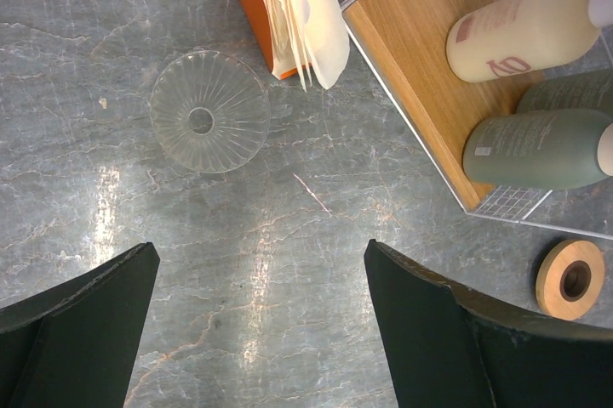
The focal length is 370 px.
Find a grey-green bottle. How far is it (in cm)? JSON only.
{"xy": [543, 149], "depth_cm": 35.3}
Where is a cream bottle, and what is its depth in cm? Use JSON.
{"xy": [523, 36], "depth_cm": 33.4}
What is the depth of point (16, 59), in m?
0.32
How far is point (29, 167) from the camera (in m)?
0.33
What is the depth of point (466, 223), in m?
0.48
